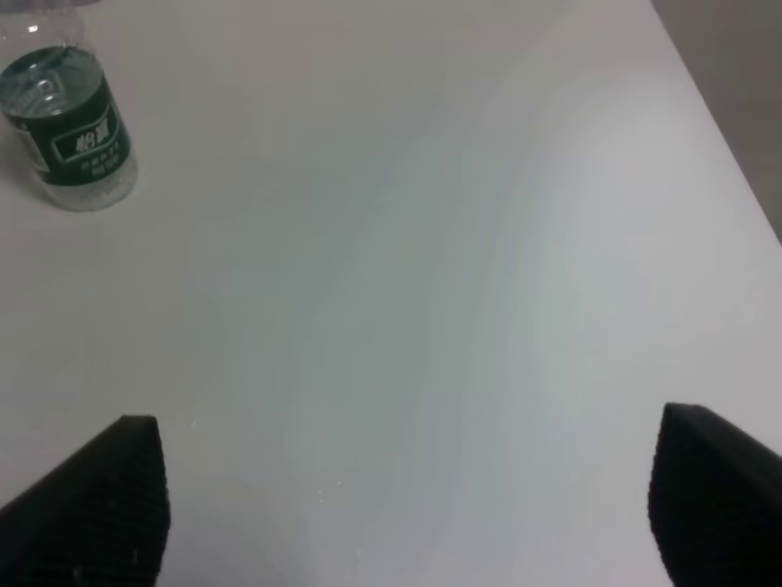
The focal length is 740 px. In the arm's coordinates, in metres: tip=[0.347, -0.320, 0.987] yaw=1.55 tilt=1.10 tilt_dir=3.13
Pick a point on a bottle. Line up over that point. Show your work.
Bottle: pixel (67, 136)
Where the gripper would land: below the image
Offset right in the image ~ -0.160 m
Offset up in the image ~ 0.256 m
Image right, in the arm's axes = (cos(yaw), sin(yaw)) = (cos(1.55), sin(1.55)) = (0.021, 1.000)
Image up, in the arm's axes = (-sin(yaw), cos(yaw)) = (-1.000, 0.021)
Move = offset right * image right + offset up * image up = -0.160 * (0.021, 1.000) + 0.256 * (-1.000, 0.021) = (-0.259, -0.155) m
New position = tip + move = (0.347, -0.320) + (-0.259, -0.155) = (0.088, -0.475) m
Length of the move = sqrt((-0.259)**2 + (-0.155)**2) = 0.302 m
Lined up before the move (within 0.02 m)? 0.302 >= 0.02, so no
